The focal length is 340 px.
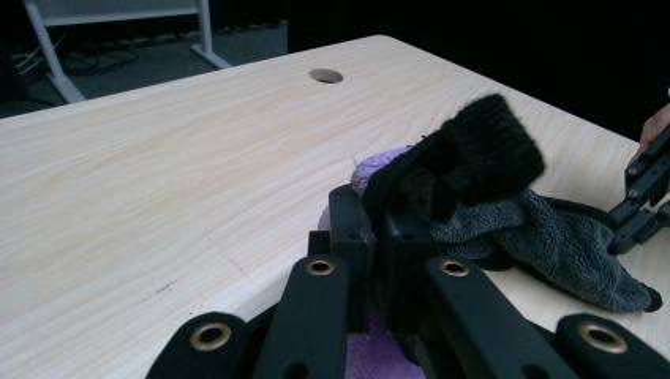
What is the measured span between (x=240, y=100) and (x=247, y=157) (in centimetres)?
11.1

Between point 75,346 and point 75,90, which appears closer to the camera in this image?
point 75,346

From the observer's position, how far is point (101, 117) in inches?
13.52

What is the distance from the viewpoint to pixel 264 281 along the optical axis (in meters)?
0.233

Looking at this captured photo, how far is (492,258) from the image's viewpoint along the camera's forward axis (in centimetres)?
26.6

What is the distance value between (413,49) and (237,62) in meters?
1.630

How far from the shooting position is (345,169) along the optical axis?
33.6 cm

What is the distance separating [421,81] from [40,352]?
0.516 m

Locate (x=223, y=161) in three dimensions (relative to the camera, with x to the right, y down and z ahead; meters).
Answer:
(-0.104, -0.026, 0.320)

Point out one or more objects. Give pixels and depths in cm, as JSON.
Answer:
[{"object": "cloth", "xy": [545, 237], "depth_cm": 24.6}]

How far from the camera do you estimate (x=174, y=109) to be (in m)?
0.371

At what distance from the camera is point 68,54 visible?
1815mm

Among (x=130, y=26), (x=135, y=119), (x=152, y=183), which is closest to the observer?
(x=152, y=183)

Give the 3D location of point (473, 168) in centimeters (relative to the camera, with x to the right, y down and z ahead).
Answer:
(3.3, -0.5, 8.1)

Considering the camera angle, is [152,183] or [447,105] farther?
[447,105]

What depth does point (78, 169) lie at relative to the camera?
285mm

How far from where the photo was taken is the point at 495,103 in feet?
0.273

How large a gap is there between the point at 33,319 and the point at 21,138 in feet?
0.645
